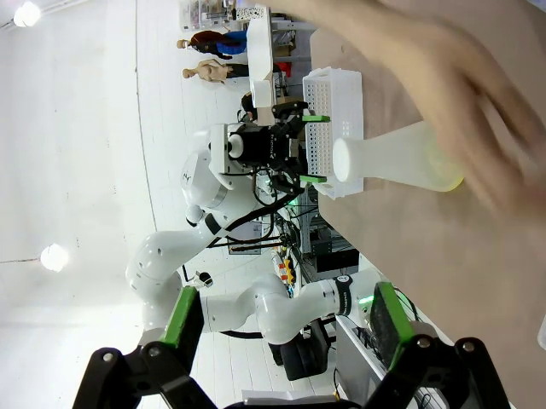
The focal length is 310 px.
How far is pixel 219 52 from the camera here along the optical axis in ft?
12.163

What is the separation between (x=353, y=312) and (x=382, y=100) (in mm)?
624

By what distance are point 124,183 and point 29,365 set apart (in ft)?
9.436

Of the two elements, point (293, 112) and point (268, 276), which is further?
point (268, 276)

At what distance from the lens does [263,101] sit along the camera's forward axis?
1.709 meters

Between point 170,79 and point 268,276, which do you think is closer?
point 268,276

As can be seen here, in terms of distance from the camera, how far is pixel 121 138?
151.70 inches

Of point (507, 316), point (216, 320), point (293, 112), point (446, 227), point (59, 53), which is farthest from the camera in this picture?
point (59, 53)

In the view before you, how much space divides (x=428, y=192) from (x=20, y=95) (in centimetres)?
528.0

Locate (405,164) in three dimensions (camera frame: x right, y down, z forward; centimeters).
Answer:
(11.8, -4.1, 26.1)

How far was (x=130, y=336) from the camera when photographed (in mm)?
3349

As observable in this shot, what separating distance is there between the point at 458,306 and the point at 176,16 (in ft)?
15.046

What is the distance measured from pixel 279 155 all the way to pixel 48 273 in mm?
5233

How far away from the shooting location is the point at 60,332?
324.3 cm

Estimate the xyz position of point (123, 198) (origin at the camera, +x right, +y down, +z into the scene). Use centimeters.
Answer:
(-216.8, -15.8, 404.9)

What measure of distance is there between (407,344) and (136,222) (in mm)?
4558

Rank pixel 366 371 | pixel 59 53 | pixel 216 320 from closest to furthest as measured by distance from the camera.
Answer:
pixel 216 320 < pixel 366 371 < pixel 59 53

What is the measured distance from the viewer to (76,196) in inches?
152.66

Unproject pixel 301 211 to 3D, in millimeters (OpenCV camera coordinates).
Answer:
(163, 16, 1892)

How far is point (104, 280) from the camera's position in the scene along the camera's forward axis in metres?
4.290

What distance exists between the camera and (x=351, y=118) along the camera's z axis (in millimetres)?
624

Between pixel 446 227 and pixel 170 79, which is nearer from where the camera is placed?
pixel 446 227

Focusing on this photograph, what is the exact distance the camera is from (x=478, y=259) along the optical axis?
1.122 feet
